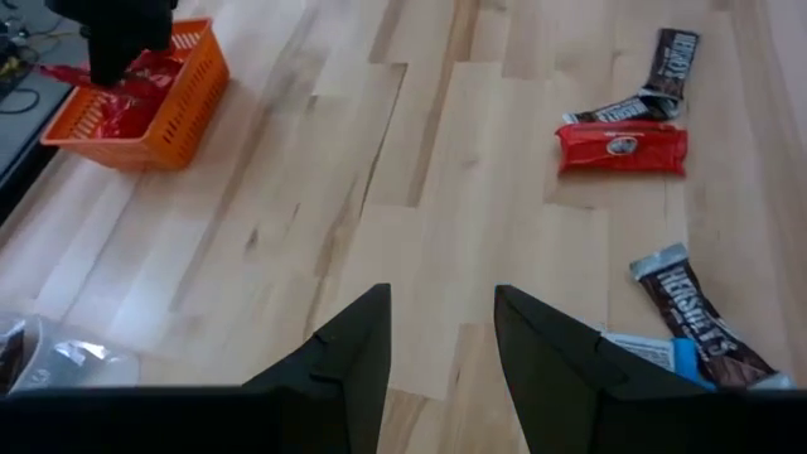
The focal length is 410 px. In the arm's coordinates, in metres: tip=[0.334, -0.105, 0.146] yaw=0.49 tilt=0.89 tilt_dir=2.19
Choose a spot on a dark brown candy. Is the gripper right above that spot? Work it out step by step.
Dark brown candy: pixel (733, 365)
Spot straight below the gripper: (465, 395)
Error right in the image ≈ 0.139 m
Error up in the image ≈ 0.008 m
Image right, in the arm's axes = (cos(yaw), sin(yaw)) = (cos(0.49), sin(0.49)) = (0.882, 0.471)
Image up, in the arm's axes = (-sin(yaw), cos(yaw)) = (-0.471, 0.882)
Move = error right × image right + error up × image up = 0.139 × (0.882, 0.471) + 0.008 × (-0.471, 0.882) = (0.119, 0.073) m
Target = tip + move = (0.334, -0.105) + (0.119, 0.073) = (0.453, -0.032) m
Length of the move = √(0.119² + 0.073²) = 0.140 m
Lined up (within 0.02 m)? 0.140 ≥ 0.02, so no
